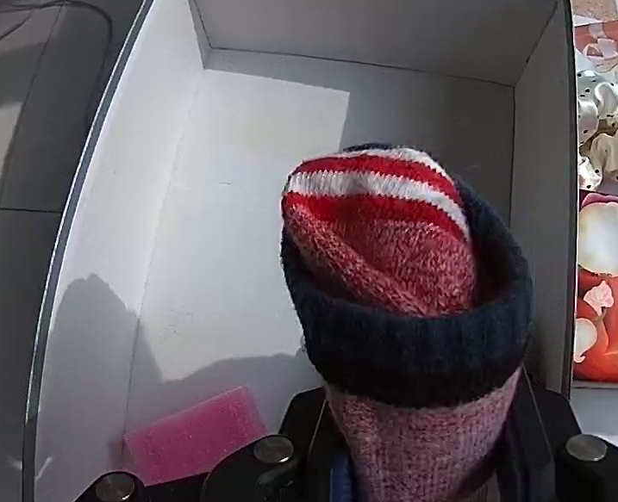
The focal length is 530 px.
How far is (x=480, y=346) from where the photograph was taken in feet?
0.235

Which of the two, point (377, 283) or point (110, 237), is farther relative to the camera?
point (110, 237)

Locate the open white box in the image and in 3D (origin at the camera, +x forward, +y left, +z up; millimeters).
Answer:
(352,32), at (286, -22, 125)

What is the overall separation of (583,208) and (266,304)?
0.169 m

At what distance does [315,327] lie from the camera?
0.266 feet

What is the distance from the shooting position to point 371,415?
0.078 meters

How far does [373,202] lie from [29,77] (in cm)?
117.0

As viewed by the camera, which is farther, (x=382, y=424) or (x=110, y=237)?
(x=110, y=237)

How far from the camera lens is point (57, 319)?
20.0cm

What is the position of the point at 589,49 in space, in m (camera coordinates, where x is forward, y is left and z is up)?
(0.306, -0.187, 0.139)

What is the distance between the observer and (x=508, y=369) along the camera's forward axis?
7.5cm

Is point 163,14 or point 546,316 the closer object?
point 546,316

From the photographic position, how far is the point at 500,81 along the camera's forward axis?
299 mm

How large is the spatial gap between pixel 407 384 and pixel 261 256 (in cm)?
22.2

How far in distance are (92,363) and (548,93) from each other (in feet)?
0.836

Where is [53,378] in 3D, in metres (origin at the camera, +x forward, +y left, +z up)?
(0.198, 0.108, -0.053)

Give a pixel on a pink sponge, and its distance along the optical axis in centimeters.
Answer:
(194, 433), 24.8 centimeters

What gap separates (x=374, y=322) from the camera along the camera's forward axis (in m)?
0.075

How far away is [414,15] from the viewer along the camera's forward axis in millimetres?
261
